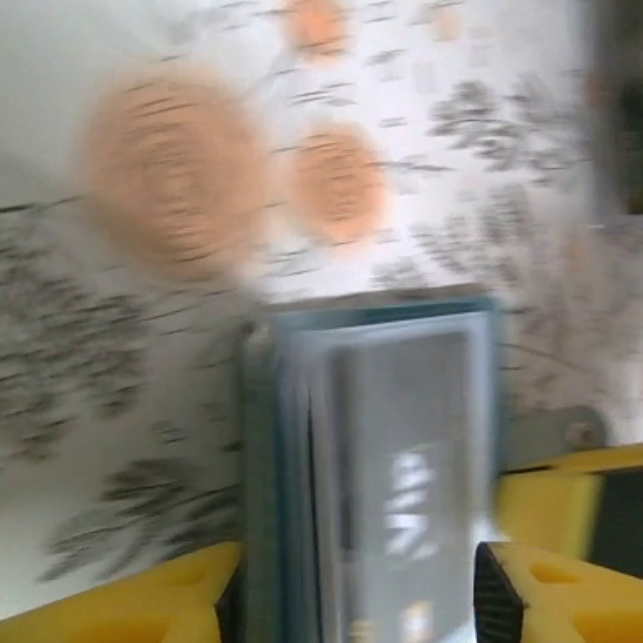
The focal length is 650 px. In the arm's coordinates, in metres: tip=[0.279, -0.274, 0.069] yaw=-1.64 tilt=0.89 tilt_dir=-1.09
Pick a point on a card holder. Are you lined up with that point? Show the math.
Card holder: pixel (373, 467)
Where the gripper would land if lowered straight down: (179, 502)
Error right in the image ~ 0.043 m
Error up in the image ~ 0.001 m
Image right, in the arm's axes = (cos(yaw), sin(yaw)) = (cos(-1.64), sin(-1.64)) = (-0.069, -0.998)
Image up, in the arm's axes = (-sin(yaw), cos(yaw)) = (0.998, -0.069)
Move = error right * image right + error up * image up = 0.043 * (-0.069, -0.998) + 0.001 * (0.998, -0.069) = (-0.002, -0.043) m
Goal = tip + move = (0.279, -0.274) + (-0.002, -0.043) = (0.277, -0.317) m
Length of the move = sqrt((-0.002)**2 + (-0.043)**2) = 0.043 m
Lined up (within 0.02 m)? 0.043 >= 0.02, so no
